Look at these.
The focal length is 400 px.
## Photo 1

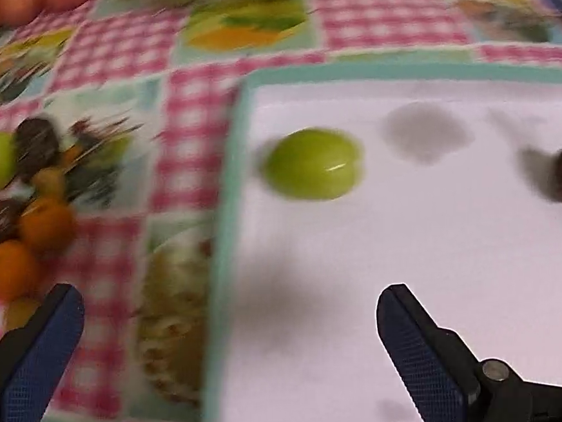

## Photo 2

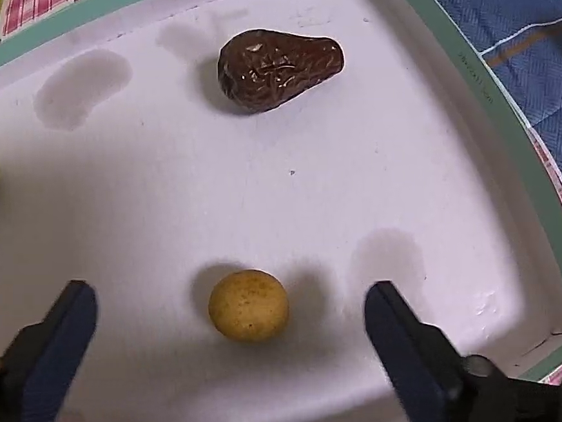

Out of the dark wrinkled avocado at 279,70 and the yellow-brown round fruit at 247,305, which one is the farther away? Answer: The dark wrinkled avocado.
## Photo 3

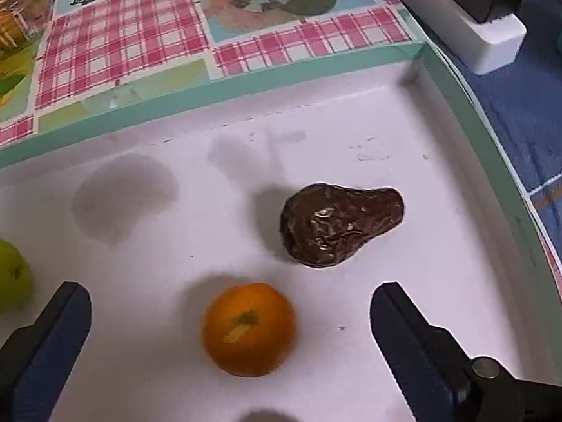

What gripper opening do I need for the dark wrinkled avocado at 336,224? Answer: 2.9 centimeters.
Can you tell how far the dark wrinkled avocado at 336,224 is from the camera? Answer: 14.2 centimeters.
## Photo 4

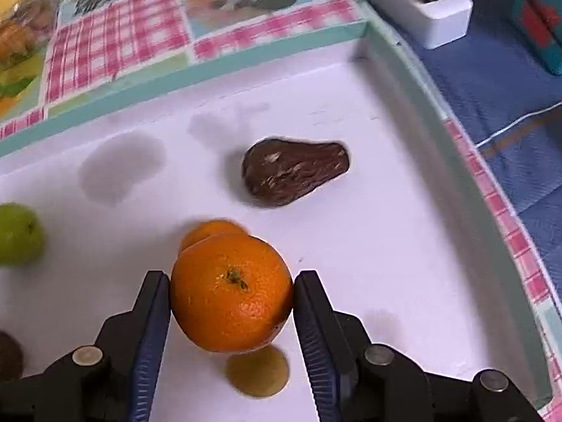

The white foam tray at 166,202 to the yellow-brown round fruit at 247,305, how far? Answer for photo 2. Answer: 6.1 centimeters.
